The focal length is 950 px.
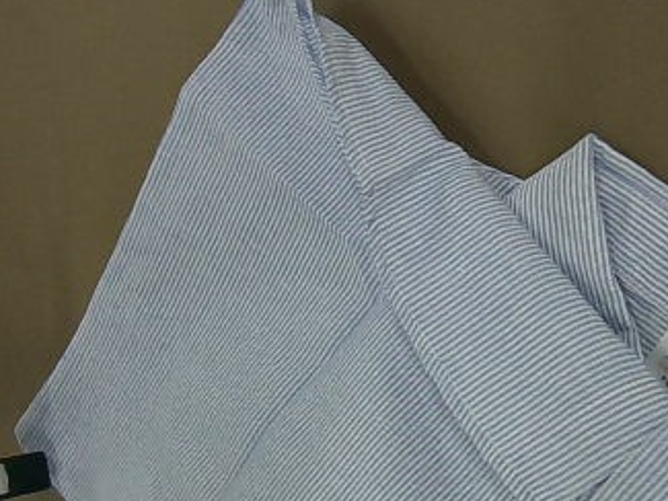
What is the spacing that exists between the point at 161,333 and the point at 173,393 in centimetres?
3.1

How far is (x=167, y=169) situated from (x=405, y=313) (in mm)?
160

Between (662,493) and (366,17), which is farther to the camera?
(366,17)

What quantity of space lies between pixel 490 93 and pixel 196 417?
21.8cm

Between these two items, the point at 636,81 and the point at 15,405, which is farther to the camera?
the point at 15,405

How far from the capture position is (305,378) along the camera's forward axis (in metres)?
0.434

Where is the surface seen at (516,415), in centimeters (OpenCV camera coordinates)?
(6.7, 6.1, 34.4)

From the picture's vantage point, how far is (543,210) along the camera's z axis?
1.165 ft

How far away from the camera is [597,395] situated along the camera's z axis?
12.86 inches

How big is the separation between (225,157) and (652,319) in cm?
21.2

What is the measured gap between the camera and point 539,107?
1.232 feet

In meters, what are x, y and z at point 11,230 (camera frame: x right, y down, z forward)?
(-0.195, -0.011, 0.604)

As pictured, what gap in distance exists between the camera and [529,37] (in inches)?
14.90

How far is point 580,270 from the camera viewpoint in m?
0.346

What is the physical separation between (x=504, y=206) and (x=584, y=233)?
0.033 m

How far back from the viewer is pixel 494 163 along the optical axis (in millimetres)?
388

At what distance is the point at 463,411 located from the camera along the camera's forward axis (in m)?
0.357

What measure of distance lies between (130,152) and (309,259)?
5.94 inches

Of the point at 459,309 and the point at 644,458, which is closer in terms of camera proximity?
the point at 644,458

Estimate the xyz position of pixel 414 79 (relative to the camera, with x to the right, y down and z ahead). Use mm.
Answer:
(35, -74, 413)

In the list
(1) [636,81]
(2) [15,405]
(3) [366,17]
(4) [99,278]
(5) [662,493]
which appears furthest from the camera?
(2) [15,405]

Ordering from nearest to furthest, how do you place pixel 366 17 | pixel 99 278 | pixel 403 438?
pixel 403 438 < pixel 366 17 < pixel 99 278

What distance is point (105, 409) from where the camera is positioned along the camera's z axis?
0.521m
